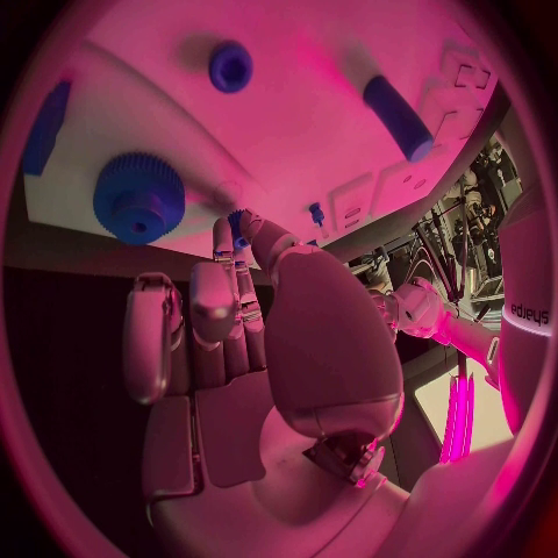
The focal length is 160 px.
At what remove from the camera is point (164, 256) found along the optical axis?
15.5 centimetres

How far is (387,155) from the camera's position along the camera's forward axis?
0.370 ft

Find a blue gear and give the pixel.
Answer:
(140, 198)

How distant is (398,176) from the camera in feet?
0.44

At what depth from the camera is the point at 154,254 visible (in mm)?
143

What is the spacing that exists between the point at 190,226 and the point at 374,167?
190mm

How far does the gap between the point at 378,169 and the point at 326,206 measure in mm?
71

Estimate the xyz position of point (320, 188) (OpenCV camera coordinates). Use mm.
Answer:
(46, -73, 143)

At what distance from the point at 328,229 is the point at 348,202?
77 mm

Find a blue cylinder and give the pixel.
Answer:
(394, 116)

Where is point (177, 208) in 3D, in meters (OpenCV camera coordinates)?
(-0.060, -0.035, 0.083)

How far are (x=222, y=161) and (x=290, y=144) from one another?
0.04 metres

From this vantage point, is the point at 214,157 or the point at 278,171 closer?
the point at 214,157

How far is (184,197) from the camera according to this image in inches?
3.38

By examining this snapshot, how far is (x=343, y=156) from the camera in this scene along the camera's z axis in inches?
4.22

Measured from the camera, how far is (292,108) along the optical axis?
0.211 feet

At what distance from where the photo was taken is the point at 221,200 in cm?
11.7

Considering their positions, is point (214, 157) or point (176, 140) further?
point (214, 157)
